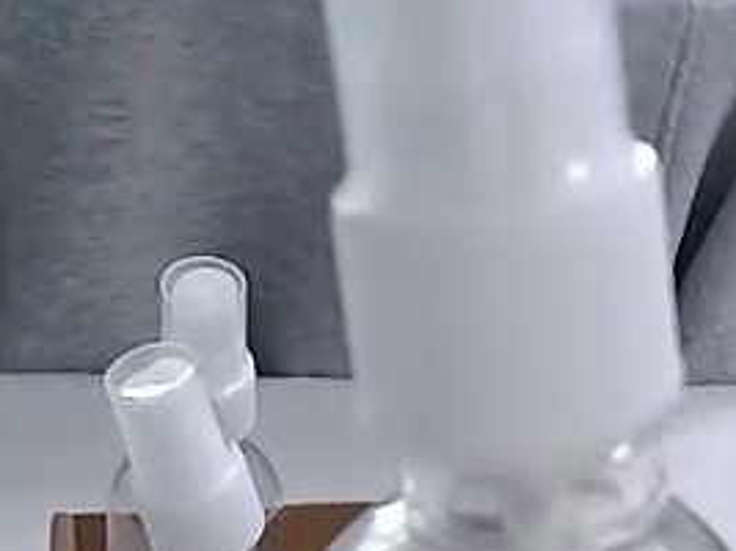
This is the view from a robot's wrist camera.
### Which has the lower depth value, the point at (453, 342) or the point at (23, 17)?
The point at (453, 342) is in front.

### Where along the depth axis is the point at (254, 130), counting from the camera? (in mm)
Its depth is about 561 millimetres.

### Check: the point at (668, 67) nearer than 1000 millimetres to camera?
Yes.

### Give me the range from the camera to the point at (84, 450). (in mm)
Its depth is about 528 millimetres.

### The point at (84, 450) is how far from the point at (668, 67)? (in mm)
It comes to 306 millimetres.

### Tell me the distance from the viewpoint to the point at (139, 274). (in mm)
580 millimetres, roughly.

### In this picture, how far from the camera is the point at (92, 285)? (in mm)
Looks like 581 millimetres.

